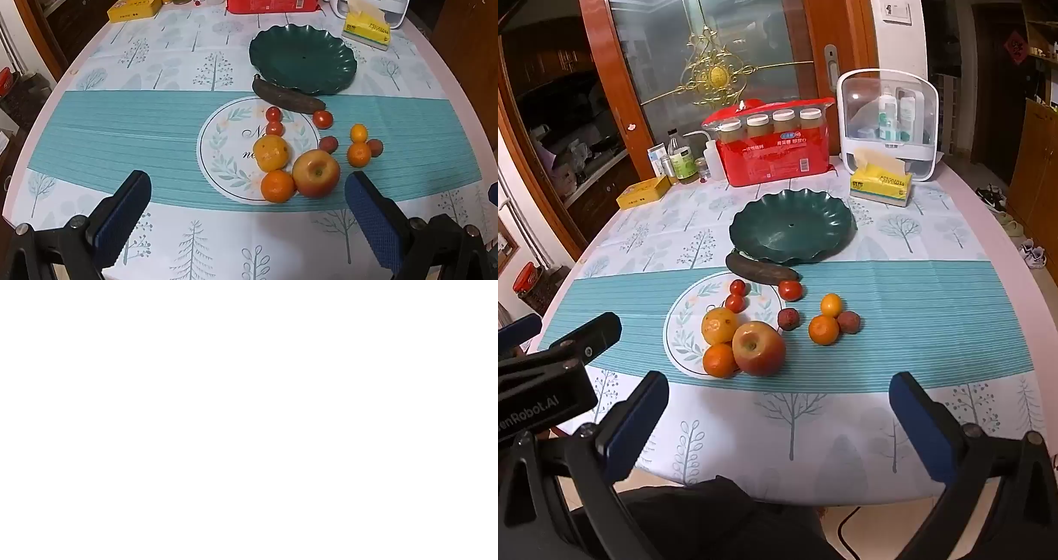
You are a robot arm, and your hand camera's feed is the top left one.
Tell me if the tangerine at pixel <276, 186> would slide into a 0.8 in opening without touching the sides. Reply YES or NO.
NO
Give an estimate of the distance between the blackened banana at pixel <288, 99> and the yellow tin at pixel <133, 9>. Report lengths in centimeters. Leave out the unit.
60.7
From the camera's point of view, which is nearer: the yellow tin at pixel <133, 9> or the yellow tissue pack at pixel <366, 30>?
yellow tissue pack
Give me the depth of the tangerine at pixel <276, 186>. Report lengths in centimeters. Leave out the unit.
29.3
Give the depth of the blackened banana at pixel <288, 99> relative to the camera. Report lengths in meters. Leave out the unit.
0.401
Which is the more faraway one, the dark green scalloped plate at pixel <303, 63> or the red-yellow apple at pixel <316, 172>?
dark green scalloped plate
